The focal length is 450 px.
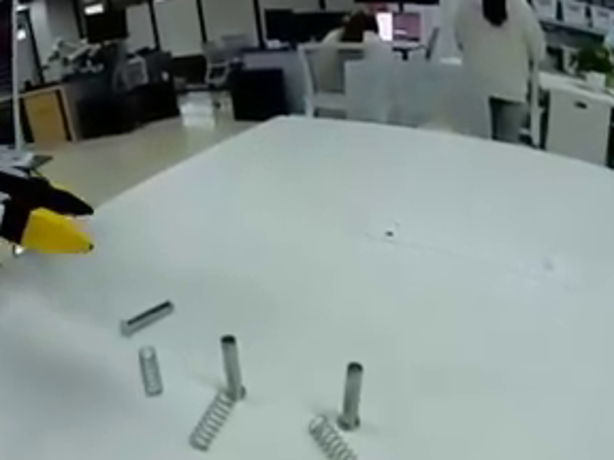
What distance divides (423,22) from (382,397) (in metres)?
3.328

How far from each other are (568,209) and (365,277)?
44.2 cm

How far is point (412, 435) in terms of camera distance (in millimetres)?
303

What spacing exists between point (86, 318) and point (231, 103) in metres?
4.744

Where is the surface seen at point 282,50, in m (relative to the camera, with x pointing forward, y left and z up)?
(4.856, 0.185, 2.045)

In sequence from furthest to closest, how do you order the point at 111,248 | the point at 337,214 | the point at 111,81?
the point at 111,81 > the point at 337,214 > the point at 111,248

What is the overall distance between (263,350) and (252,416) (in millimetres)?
78

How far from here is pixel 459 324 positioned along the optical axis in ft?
1.380

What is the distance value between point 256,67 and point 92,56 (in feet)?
6.559

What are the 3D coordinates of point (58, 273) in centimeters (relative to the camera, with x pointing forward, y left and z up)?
(52.7, 32.4, -5.1)

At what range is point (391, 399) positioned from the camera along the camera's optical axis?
0.336m

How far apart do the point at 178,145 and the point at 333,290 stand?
12.542 feet

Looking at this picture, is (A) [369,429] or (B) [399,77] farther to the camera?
(B) [399,77]

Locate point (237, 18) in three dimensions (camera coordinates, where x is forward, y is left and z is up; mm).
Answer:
(5527, 760, 2851)

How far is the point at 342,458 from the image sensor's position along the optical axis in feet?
0.923

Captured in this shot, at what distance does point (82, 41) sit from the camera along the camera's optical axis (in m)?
4.997

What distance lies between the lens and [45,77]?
475.1 cm

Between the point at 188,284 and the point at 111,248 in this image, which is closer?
the point at 188,284

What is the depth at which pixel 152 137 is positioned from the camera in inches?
176.01

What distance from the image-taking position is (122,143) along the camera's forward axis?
14.179 feet

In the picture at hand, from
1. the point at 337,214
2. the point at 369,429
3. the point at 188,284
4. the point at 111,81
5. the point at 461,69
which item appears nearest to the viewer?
the point at 369,429

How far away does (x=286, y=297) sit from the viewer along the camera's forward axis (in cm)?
46.7
